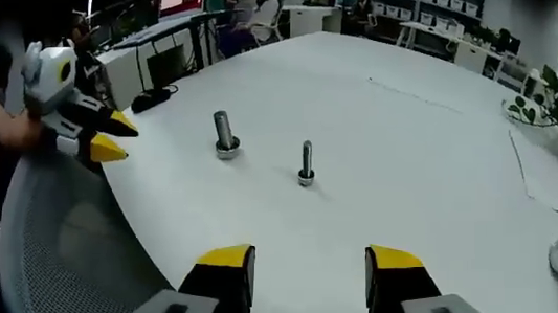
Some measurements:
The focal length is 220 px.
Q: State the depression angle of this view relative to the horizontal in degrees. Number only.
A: 41
